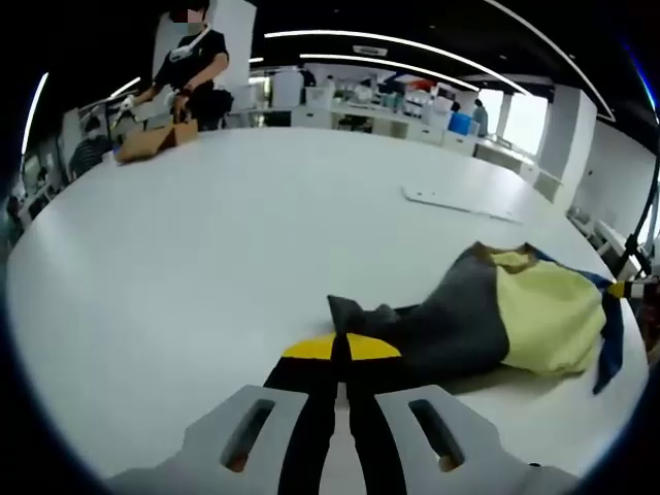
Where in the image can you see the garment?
[516,309]

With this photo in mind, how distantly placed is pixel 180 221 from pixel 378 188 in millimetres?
345

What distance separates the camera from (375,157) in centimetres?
55.4

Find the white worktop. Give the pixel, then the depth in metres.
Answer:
[258, 237], 0.254 metres

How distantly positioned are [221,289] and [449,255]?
0.261 metres

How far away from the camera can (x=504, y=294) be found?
15.6cm

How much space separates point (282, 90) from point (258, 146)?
1788 millimetres

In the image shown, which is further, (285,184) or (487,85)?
(487,85)

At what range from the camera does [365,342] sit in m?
0.098

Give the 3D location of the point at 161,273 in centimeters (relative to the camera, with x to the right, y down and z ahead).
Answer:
(-20.2, 3.4, 18.7)

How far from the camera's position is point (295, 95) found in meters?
1.847

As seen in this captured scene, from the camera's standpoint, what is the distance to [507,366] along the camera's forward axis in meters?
0.128

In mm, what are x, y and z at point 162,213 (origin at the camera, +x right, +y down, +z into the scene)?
(-308, -52, 289)

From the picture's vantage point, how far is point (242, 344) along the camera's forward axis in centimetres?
14.5

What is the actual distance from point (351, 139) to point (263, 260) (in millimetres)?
631

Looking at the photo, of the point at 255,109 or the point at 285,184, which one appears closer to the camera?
the point at 285,184

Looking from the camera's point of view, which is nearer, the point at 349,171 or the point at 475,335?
the point at 475,335

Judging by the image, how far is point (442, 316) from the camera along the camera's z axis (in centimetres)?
14.0

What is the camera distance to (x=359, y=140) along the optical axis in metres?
0.710
